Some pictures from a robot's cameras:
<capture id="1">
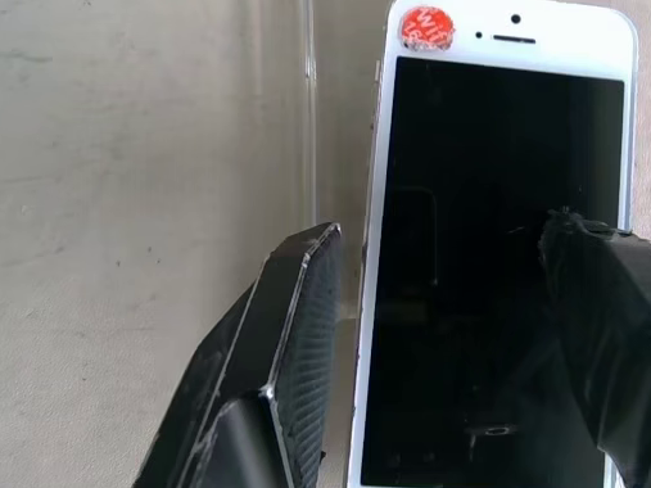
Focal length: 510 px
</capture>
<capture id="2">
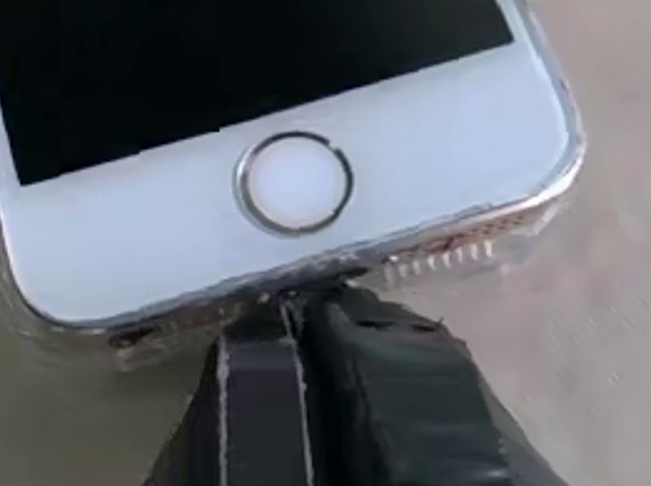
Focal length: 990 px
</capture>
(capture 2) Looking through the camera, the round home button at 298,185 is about 9.5cm away.
